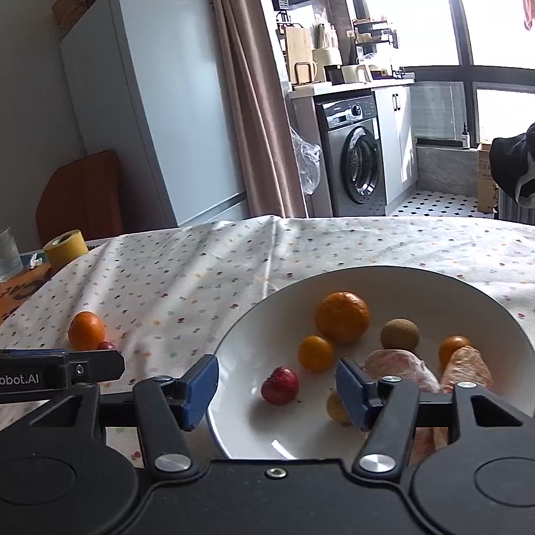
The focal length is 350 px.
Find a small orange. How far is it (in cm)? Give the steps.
Pixel: (342, 316)
Edge pixels: (321, 302), (364, 331)
Size in the image = sqrt((364 - 321)^2 + (331 - 302)^2) = 52 px
Physical size: about 3.8 cm
Distance from the camera = focal length * physical size / size in the image = 350 * 3.8 / 52 = 25.6 cm
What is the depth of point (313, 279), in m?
0.283
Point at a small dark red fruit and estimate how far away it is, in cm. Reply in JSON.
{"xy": [280, 389], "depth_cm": 20.9}
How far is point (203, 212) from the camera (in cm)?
113.4
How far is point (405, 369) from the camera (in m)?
0.201
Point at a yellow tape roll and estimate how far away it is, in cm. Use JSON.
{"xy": [62, 250], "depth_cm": 52.2}
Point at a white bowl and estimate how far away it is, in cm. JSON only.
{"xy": [248, 427], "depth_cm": 19.1}
